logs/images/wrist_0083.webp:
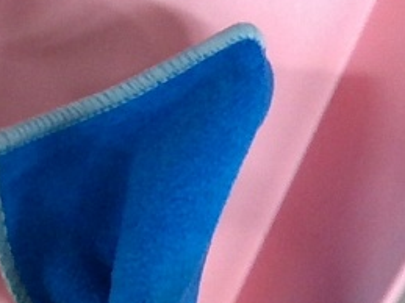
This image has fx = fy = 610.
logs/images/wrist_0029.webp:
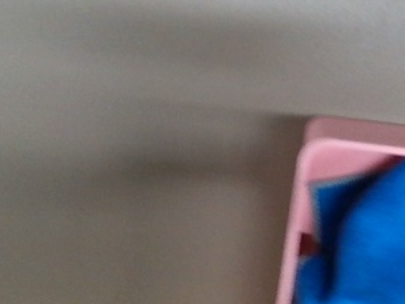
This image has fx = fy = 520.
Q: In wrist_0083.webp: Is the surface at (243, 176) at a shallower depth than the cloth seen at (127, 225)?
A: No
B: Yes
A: A
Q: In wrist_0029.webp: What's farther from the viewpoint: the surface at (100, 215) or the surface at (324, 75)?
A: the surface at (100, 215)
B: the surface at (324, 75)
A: A
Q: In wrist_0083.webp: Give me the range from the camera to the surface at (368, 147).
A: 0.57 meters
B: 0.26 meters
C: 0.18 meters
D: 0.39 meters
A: B
